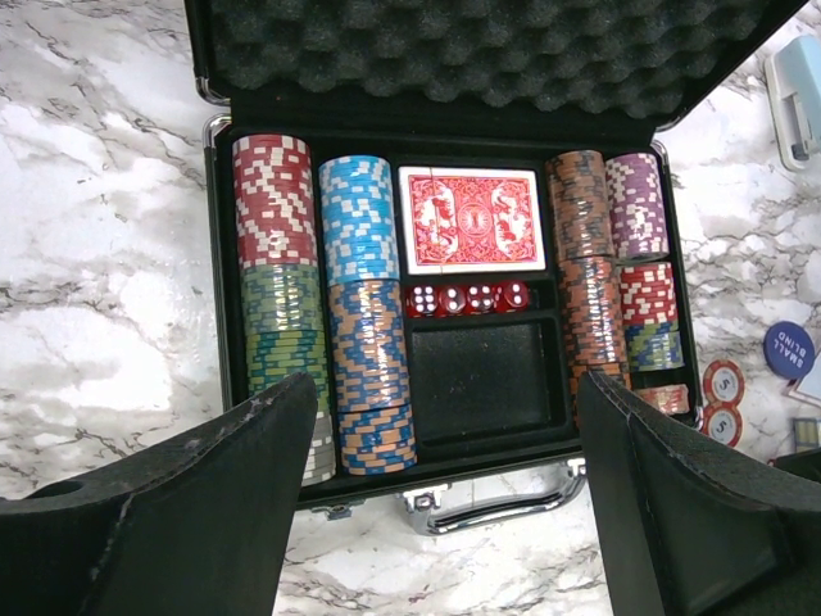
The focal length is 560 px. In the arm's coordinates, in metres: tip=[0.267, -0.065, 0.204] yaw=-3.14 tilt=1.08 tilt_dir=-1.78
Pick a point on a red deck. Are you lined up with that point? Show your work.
Red deck: at (471, 218)
Going straight down, the gripper lands at: (353, 396)
Gap right in the image ≈ 0.070 m
Gap up in the image ≈ 0.109 m
Image right, in the arm's axes = (cos(yaw), sin(yaw)) = (cos(-3.14), sin(-3.14)) = (-1.000, -0.002)
Image up, in the arm's axes = (-sin(yaw), cos(yaw)) = (0.002, -1.000)
Move = gap right × image right + gap up × image up = 0.070 × (-1.000, -0.002) + 0.109 × (0.002, -1.000) = (-0.070, -0.109) m
Goal = tip + move = (0.267, -0.065) + (-0.070, -0.109) = (0.197, -0.174) m
Distance to move = √((-0.070)² + (-0.109)²) = 0.130 m
Lined up (within 0.02 m)? 0.130 ≥ 0.02, so no
